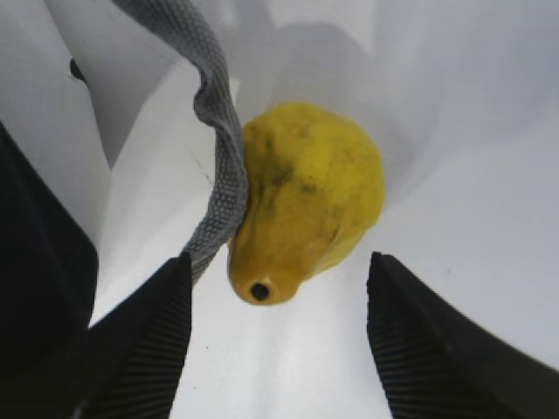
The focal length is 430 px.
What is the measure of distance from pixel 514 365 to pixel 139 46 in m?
0.208

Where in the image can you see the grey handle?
[219, 167]

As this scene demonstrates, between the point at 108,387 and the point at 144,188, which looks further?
the point at 144,188

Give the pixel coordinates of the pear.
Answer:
(306,196)

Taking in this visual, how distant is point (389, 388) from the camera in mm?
102

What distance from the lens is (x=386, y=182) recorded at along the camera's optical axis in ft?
0.722

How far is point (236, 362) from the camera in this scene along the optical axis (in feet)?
0.821

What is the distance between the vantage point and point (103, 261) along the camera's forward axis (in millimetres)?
243

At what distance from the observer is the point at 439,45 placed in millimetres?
204

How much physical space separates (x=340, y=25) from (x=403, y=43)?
0.102ft

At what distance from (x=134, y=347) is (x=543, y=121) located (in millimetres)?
210

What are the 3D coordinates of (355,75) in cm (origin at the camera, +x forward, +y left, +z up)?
(21.0, -3.6, 5.8)

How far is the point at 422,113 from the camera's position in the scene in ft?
0.693

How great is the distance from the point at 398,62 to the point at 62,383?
0.628ft

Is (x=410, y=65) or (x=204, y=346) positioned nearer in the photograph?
(x=410, y=65)

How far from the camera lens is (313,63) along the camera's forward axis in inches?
8.29

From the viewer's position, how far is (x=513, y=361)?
0.231 ft

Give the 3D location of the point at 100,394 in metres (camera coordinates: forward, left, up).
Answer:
(0.062, 0.026, -0.029)

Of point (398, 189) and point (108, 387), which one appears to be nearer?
point (108, 387)
